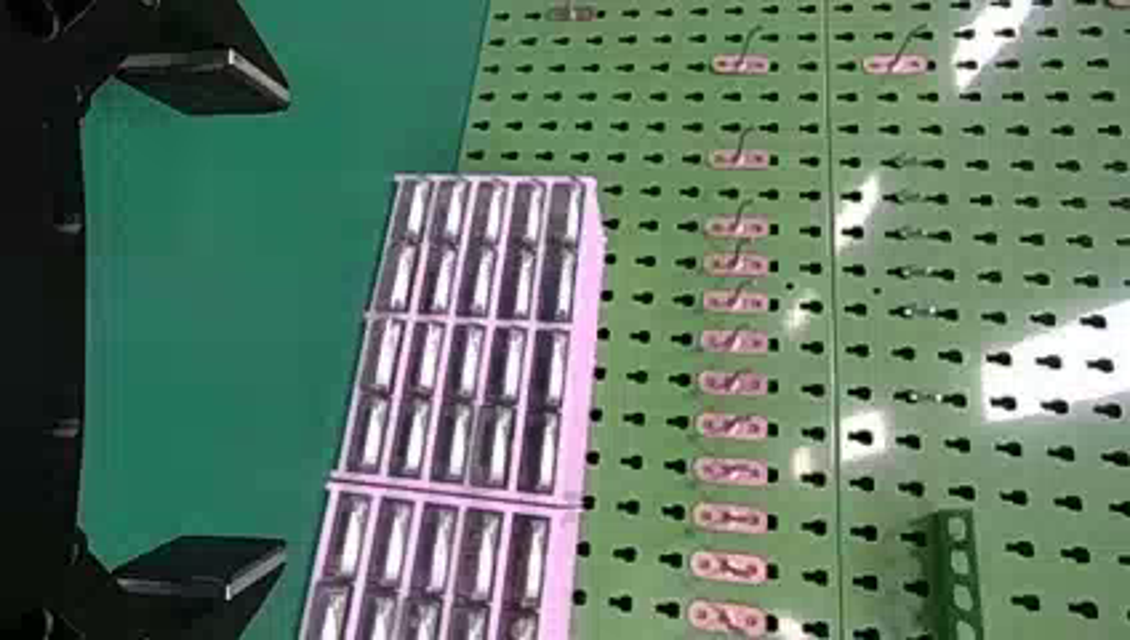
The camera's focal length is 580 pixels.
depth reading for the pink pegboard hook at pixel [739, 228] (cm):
72
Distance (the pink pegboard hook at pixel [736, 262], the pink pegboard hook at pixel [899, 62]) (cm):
36
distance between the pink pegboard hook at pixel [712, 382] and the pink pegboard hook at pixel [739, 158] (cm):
30
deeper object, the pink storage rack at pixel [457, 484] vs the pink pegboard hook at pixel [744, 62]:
pink pegboard hook
